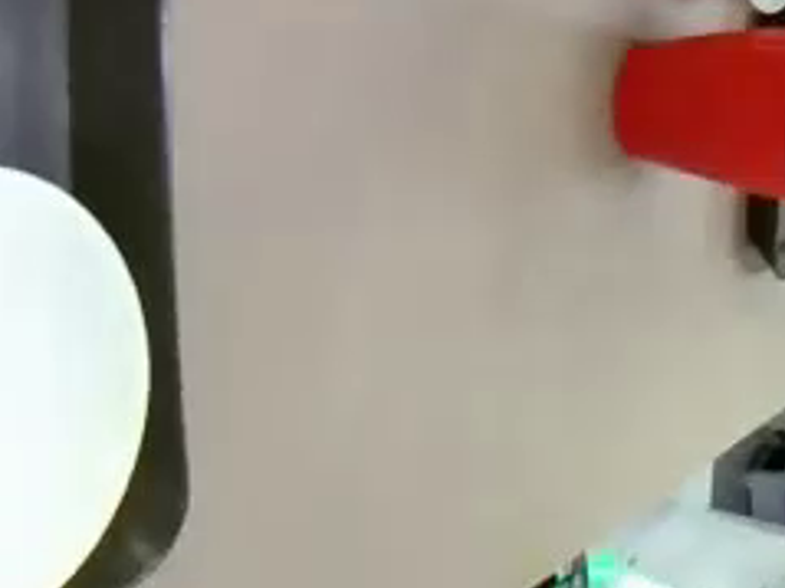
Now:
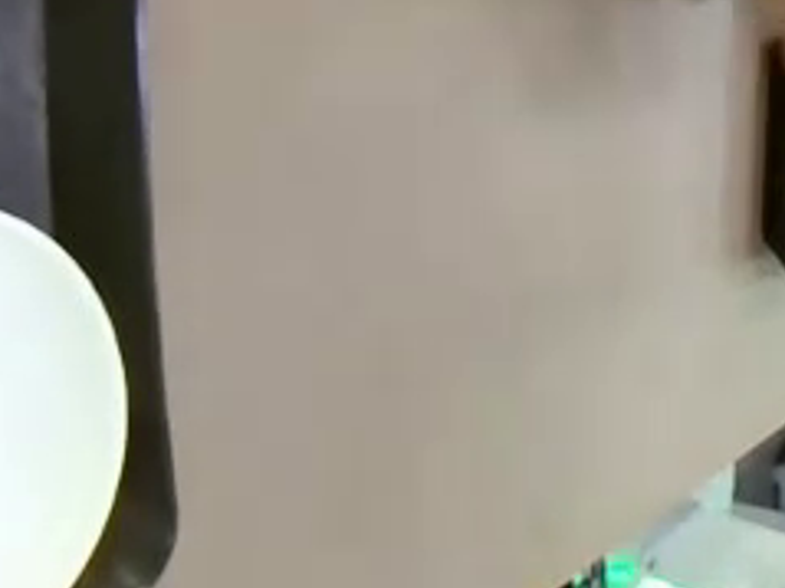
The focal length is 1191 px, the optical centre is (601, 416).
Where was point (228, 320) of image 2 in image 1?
[236, 300]
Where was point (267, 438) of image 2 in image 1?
[270, 419]
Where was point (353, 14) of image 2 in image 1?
[360, 3]
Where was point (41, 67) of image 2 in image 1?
[65, 42]
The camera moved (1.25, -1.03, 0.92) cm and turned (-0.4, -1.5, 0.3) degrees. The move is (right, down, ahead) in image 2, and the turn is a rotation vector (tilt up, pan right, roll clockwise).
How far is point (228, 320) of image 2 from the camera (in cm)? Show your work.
In image 1: (236, 300)
Lens distortion: too large to triangulate
Estimated depth ~ 44.6 cm
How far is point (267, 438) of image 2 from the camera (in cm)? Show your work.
In image 1: (270, 419)
Lens distortion: too large to triangulate
Estimated depth ~ 49.2 cm
